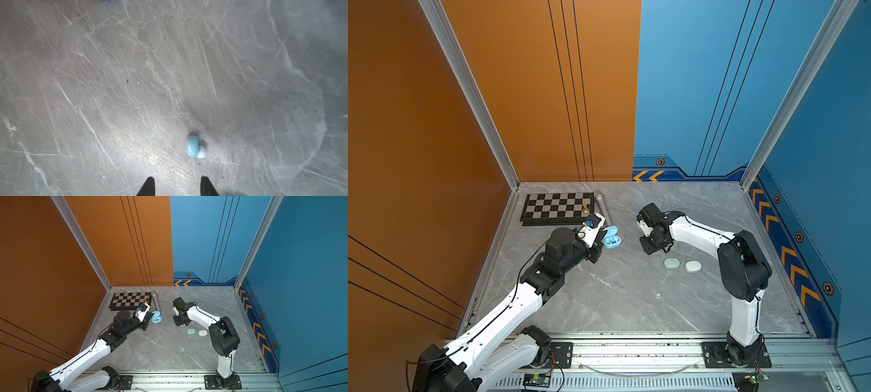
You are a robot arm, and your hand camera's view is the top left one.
Prompt: Do we move right or left to line up with the loose blue earbud at (193, 145)?
Response: right

Prompt: How far forward is the loose blue earbud at (193, 145), measured from the fingertips along where the gripper points in centimetres? Round it.
Response: 4

